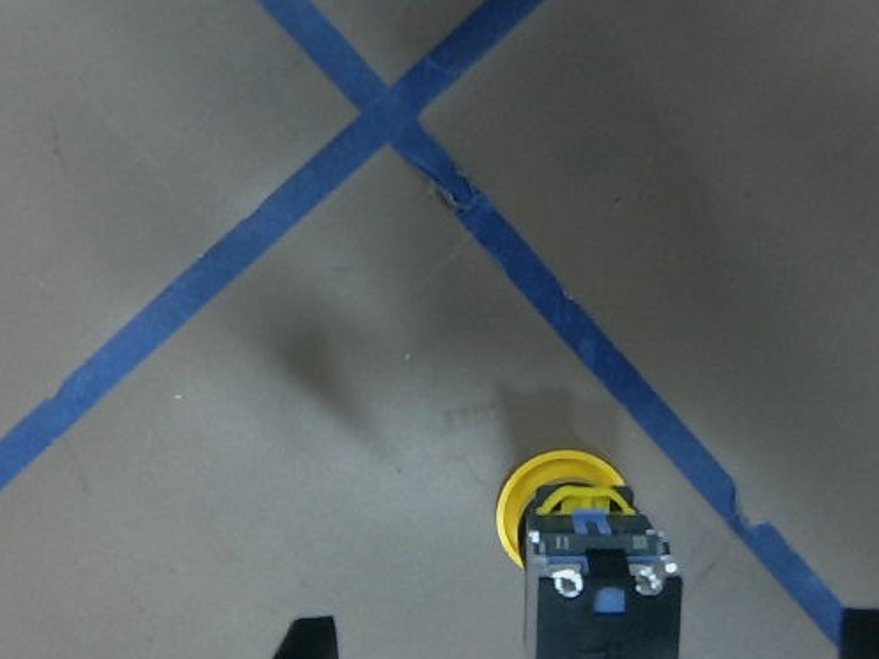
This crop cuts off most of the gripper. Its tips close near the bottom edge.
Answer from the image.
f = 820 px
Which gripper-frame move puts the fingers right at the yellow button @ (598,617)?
0.3 cm right, 0.2 cm up, 0.3 cm forward
